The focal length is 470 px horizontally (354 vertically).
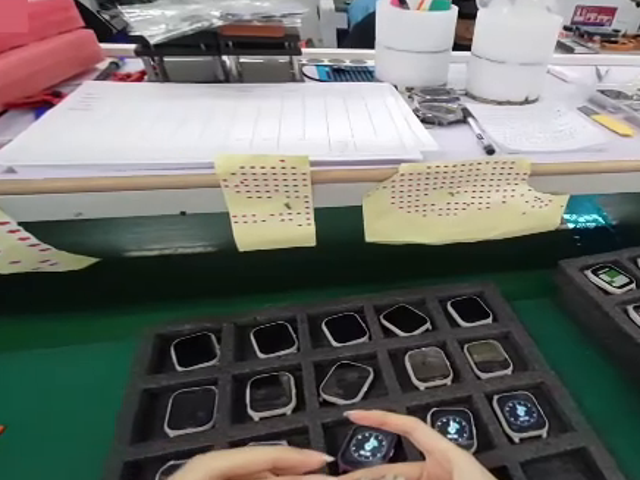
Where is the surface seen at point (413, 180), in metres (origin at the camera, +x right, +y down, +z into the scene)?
(0.077, -0.065, 0.372)

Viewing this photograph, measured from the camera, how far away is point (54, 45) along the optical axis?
0.51 m

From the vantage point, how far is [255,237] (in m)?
0.42

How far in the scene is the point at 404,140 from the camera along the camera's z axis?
1.275 feet

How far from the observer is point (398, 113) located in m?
0.44

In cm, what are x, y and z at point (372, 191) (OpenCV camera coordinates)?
(4.4, -5.3, 38.3)

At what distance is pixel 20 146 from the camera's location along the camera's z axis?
0.40 m

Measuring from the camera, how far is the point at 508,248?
1290 mm

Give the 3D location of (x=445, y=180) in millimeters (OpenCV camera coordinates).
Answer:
(104, -66, 374)

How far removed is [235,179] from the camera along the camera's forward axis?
368 mm

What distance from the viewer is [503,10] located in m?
0.43

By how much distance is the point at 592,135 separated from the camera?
0.39 metres

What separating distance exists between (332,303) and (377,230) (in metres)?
0.14
